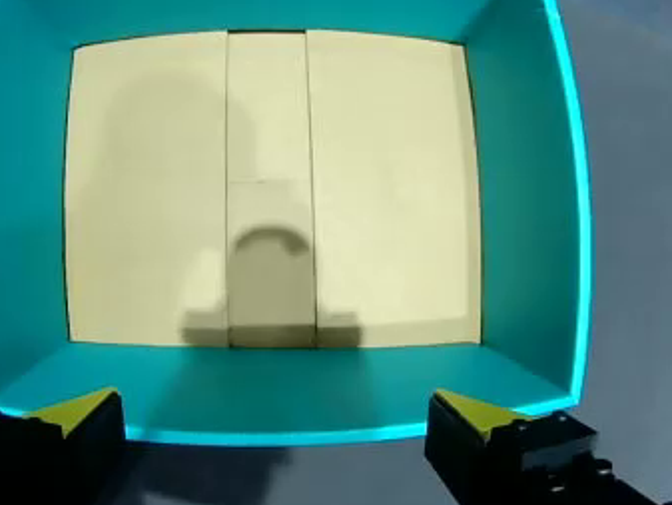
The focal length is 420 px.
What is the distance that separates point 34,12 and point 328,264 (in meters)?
0.312

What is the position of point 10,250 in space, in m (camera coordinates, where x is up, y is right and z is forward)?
(0.000, -0.220, 0.226)

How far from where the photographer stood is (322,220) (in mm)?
332

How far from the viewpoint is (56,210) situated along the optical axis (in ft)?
0.966

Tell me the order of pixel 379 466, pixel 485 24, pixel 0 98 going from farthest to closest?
1. pixel 379 466
2. pixel 485 24
3. pixel 0 98

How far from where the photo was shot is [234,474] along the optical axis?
33.3 centimetres

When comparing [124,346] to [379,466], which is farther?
[379,466]

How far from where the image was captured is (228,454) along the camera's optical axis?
0.332 meters

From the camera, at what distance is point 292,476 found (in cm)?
34.0

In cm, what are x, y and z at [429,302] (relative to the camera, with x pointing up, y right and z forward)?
(-4.1, 7.8, 34.5)

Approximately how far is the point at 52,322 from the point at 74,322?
27 millimetres

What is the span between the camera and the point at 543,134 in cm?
24.7

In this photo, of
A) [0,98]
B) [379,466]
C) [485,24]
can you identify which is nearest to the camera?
[0,98]

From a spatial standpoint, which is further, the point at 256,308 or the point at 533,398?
the point at 256,308

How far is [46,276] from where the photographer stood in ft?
0.907

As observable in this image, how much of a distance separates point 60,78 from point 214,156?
0.159 metres

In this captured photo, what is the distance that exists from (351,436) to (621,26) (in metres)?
0.532

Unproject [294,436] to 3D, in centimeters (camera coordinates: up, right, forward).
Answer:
(-9.2, -1.9, 19.7)

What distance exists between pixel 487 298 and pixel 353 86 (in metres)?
0.208

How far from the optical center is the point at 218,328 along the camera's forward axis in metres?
0.323

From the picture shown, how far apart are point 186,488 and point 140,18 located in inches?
16.16

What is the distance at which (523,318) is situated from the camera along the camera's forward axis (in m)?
0.285

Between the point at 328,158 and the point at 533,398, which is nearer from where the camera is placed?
the point at 533,398
